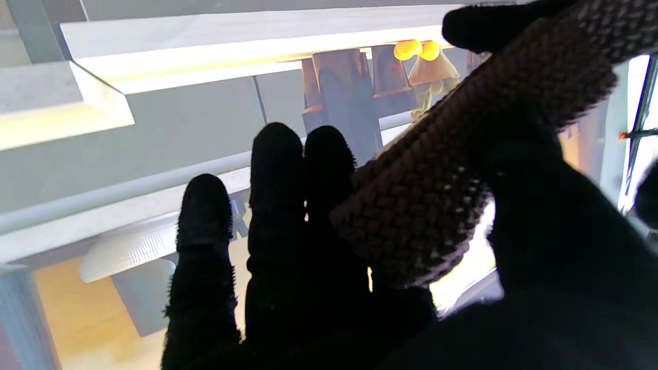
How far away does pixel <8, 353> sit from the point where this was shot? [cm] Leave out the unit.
27.6
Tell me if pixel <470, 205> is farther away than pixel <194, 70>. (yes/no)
No.
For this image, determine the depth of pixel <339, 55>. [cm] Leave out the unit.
38.5
